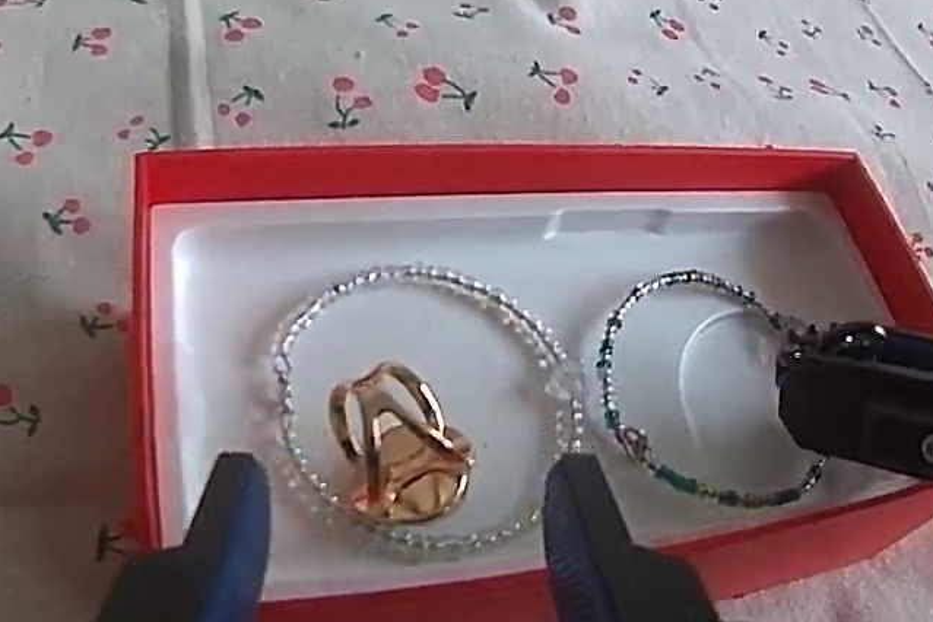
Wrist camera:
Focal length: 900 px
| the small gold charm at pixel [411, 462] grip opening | 2.0 cm |
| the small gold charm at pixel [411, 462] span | 2.9 cm |
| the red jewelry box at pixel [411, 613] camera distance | 13.5 cm |
